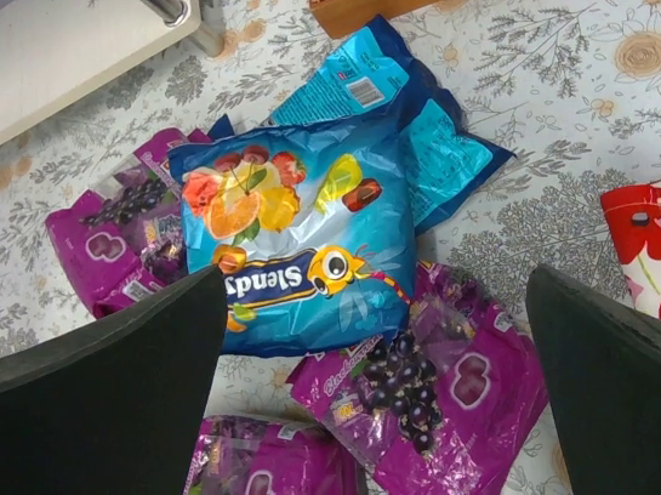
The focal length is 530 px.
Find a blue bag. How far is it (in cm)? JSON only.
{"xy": [302, 242], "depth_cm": 36.8}
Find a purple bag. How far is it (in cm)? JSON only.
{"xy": [429, 379], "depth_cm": 33.6}
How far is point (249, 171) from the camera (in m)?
0.387
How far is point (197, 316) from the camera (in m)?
0.124
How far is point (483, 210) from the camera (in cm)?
41.9
